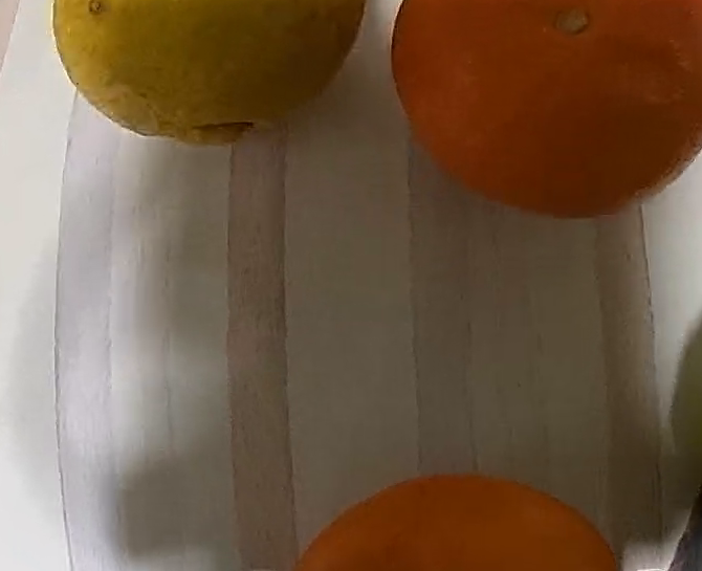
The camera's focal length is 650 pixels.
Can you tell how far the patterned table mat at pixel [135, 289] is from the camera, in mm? 152
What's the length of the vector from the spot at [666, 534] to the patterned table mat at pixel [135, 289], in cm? 14.2
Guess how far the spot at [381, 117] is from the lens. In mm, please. 155
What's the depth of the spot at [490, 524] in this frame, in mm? 91
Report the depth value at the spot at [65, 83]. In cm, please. 16.6
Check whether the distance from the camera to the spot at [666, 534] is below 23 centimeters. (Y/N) Y.
